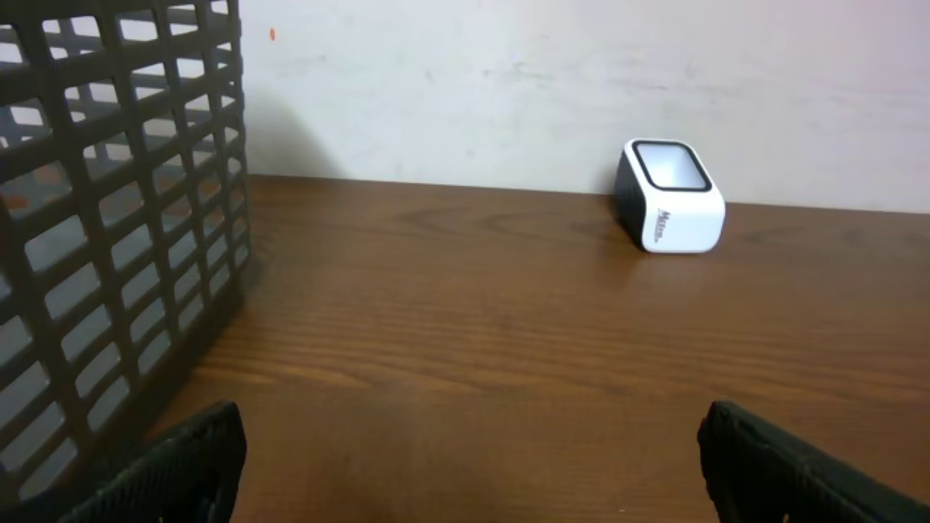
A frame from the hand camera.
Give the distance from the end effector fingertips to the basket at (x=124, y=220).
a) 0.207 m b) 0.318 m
a) 0.207 m
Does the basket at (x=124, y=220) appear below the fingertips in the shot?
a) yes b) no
b) no
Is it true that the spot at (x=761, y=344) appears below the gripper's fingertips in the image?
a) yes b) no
b) no
